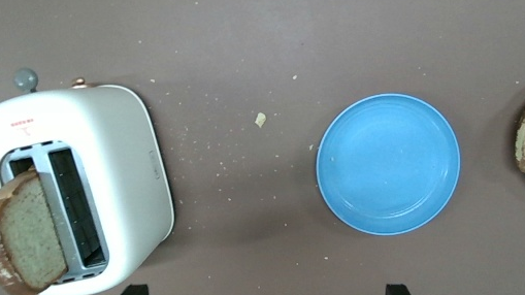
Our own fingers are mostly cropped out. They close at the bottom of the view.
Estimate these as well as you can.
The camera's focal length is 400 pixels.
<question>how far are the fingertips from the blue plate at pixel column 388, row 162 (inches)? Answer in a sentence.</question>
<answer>Measured at the fingertips, my distance to the blue plate at pixel column 388, row 162 is 16.9 inches.</answer>
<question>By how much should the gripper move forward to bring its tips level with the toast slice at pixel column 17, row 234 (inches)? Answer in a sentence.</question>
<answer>To be level with the toast slice at pixel column 17, row 234, the gripper must still advance 7.6 inches.</answer>
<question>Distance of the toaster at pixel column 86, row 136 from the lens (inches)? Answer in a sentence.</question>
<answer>The toaster at pixel column 86, row 136 is at a depth of 15.9 inches.</answer>
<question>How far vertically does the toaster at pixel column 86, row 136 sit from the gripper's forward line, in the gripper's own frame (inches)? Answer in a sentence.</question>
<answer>Measured in the wrist cam image, the toaster at pixel column 86, row 136's vertical distance from the end effector's aim line is 1.8 inches up.</answer>
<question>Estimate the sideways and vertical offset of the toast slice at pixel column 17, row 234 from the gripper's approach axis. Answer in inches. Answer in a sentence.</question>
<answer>Aligning the claw with the toast slice at pixel column 17, row 234 in the end effector's frame takes 9.6 inches to the left and 1.6 inches down.</answer>
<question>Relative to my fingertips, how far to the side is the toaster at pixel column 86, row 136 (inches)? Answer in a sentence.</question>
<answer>The lateral shift required before the jaws line up with the toaster at pixel column 86, row 136 is 7.9 inches to the left.</answer>
